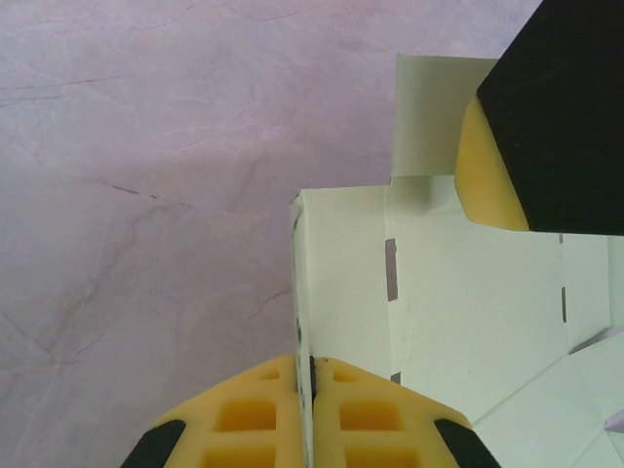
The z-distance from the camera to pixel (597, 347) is 222 millimeters.
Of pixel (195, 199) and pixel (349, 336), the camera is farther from pixel (195, 199).
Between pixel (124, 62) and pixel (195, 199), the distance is 80 millimeters.
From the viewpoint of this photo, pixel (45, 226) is 138 millimeters away.
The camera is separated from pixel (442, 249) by 148 millimeters.
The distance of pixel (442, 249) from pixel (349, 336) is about 57 millimeters.
